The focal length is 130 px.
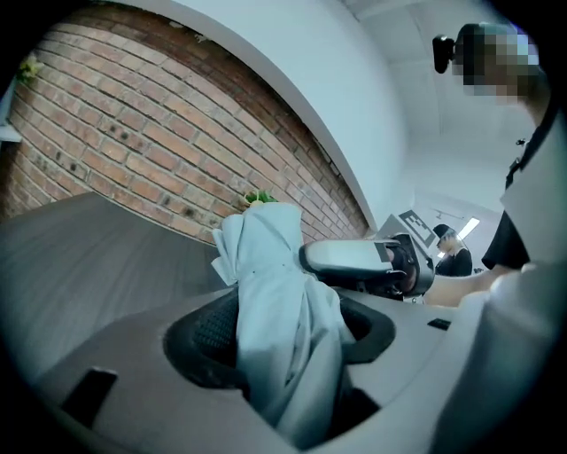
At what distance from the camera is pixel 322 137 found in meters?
0.563

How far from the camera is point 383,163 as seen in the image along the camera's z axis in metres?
0.925

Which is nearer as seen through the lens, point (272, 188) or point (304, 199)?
point (272, 188)

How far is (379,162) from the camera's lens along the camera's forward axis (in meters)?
0.876

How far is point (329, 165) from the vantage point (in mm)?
753

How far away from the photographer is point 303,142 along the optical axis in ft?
1.992

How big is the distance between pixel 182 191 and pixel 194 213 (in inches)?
3.63

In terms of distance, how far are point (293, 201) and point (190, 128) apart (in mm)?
548

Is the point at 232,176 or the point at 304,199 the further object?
the point at 304,199

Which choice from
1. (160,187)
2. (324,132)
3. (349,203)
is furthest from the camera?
(349,203)

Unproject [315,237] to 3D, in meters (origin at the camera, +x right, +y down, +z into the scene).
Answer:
(0.223, 0.088, 0.886)

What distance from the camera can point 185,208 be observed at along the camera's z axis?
0.422 meters

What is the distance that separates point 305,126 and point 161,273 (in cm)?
79.6

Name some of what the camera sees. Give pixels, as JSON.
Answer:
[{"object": "fabric", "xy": [279, 302]}]

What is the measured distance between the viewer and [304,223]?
784 mm

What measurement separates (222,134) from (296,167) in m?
0.363

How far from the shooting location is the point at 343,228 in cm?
106.4

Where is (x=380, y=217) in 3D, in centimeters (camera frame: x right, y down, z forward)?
(99.5, -6.6, 118.7)
